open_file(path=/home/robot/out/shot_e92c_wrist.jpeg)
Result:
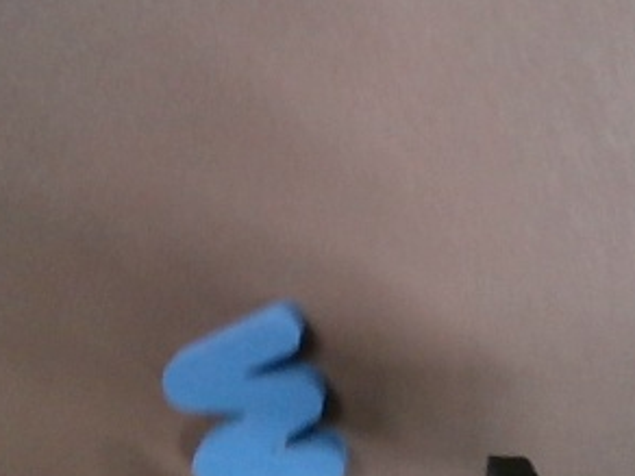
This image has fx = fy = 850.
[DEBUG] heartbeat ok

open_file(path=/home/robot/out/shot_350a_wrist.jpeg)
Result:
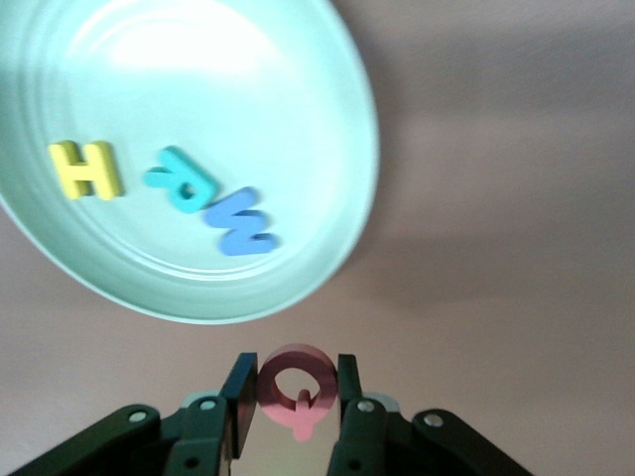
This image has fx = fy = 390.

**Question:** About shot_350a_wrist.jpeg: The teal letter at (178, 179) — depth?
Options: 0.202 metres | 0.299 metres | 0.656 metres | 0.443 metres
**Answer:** 0.202 metres

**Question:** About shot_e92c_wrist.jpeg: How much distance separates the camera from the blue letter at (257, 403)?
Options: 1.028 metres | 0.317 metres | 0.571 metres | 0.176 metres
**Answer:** 0.176 metres

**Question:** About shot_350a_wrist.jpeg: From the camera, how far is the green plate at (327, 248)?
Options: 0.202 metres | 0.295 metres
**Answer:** 0.202 metres

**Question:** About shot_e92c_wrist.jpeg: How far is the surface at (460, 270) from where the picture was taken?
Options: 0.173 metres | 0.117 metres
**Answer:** 0.173 metres

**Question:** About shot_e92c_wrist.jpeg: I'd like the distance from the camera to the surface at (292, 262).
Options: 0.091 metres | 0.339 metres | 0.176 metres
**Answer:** 0.176 metres

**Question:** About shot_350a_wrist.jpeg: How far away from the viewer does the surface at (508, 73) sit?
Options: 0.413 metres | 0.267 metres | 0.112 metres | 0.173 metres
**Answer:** 0.173 metres

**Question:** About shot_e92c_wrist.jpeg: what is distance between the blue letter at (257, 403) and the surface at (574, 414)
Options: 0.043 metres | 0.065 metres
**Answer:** 0.065 metres

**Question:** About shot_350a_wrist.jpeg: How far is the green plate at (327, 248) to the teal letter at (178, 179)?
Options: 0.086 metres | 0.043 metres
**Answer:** 0.086 metres

